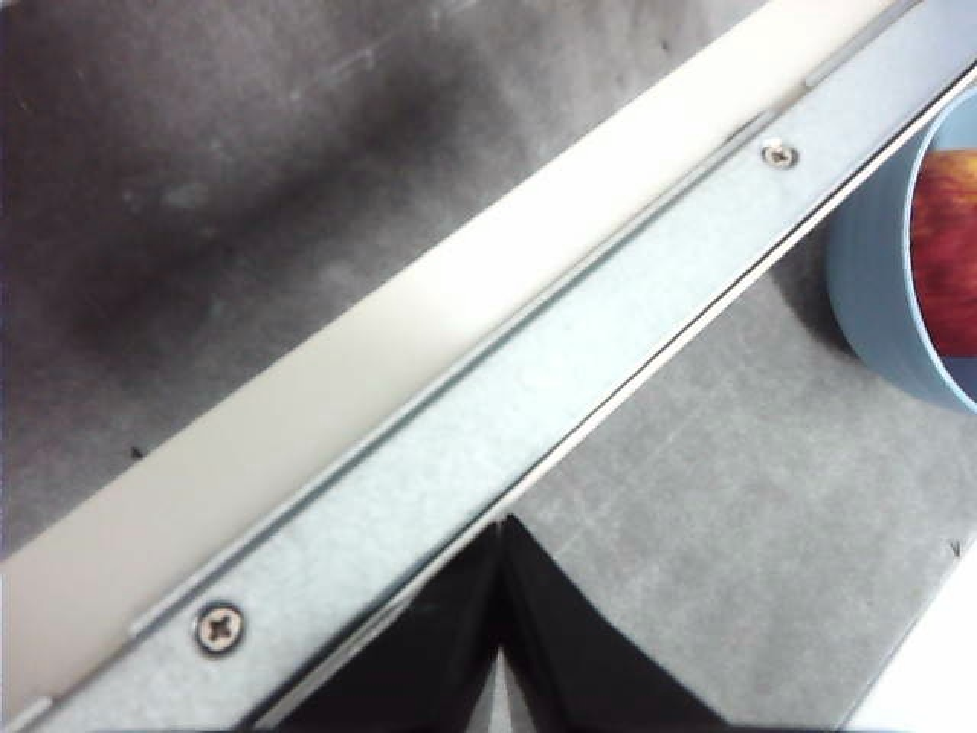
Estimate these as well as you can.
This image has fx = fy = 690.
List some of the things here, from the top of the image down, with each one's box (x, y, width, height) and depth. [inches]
1. metal strip: [37, 0, 940, 731], 3.6 in
2. blue bowl: [826, 89, 151, 323], 9.7 in
3. red apple: [910, 150, 67, 207], 9.2 in

